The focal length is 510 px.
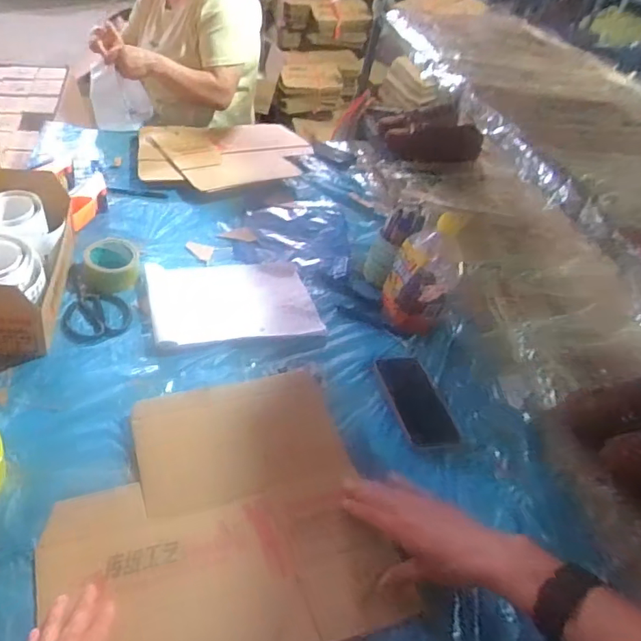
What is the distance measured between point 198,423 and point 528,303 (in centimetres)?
83.8

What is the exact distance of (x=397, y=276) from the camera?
906 millimetres

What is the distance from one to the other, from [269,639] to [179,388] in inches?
12.52

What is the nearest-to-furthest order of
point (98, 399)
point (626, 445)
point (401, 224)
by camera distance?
point (98, 399)
point (626, 445)
point (401, 224)

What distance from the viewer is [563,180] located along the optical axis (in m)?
0.787

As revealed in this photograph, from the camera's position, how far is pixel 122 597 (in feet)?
1.671

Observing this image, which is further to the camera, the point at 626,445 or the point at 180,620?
the point at 626,445

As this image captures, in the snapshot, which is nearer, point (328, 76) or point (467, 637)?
point (467, 637)

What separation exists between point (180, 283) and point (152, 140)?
55.7 cm

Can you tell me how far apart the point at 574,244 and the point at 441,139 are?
0.510m

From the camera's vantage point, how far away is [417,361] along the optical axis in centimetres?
88.0

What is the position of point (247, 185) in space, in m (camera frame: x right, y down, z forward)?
(-0.181, -0.330, 1.191)

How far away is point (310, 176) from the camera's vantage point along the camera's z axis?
4.282 feet

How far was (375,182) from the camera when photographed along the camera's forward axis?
1354mm

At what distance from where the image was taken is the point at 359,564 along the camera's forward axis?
2.024 feet

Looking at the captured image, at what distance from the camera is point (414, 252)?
34.01 inches

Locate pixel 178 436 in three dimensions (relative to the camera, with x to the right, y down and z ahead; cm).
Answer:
(-18.7, 14.7, 64.6)

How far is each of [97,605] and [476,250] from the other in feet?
3.623

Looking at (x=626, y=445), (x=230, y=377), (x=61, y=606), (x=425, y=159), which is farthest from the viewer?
(x=425, y=159)

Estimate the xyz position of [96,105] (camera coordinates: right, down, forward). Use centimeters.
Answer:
(-63.5, -61.2, 130.1)

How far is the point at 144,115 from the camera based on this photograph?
1.395 m

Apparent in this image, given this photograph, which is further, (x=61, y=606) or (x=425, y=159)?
(x=425, y=159)

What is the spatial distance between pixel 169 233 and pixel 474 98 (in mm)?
641
